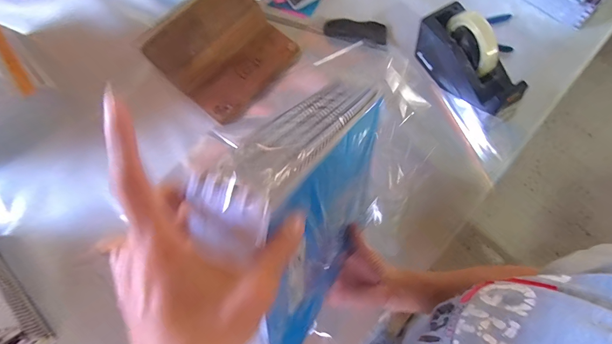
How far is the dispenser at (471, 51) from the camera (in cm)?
54.1
